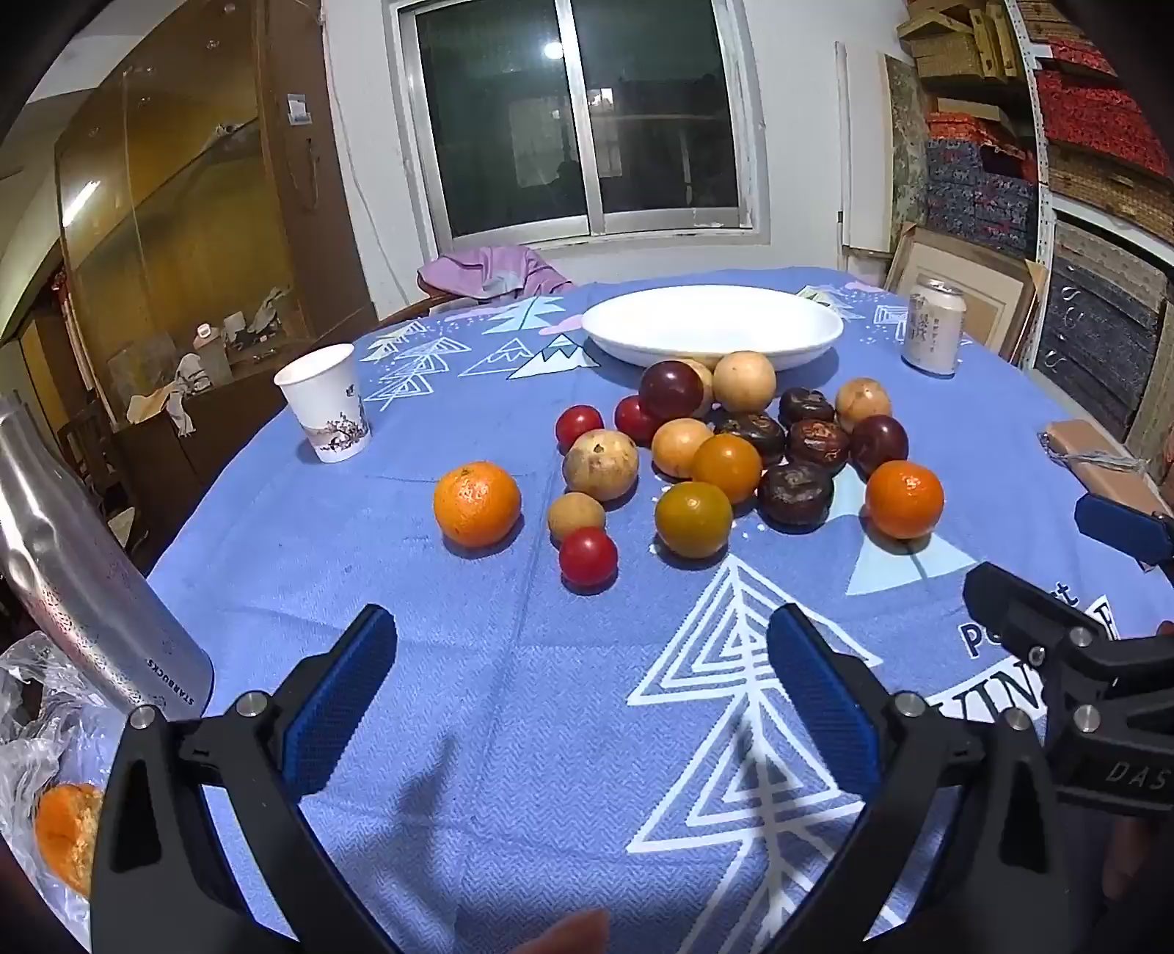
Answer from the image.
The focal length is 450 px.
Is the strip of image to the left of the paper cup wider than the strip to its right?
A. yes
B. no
B
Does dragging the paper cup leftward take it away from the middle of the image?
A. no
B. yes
B
